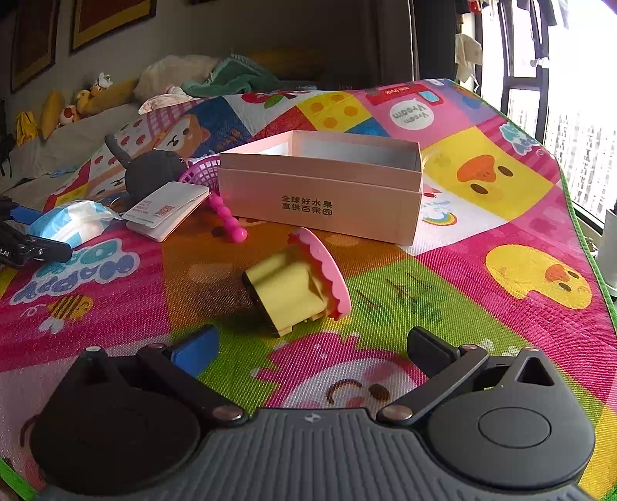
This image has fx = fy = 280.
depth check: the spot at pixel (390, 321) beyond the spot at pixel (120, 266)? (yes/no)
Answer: no
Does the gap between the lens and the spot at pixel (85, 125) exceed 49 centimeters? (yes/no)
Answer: yes
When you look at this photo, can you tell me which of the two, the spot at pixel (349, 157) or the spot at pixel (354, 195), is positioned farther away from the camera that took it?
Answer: the spot at pixel (349, 157)
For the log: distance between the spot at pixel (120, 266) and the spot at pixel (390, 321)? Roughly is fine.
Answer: ~23 centimeters
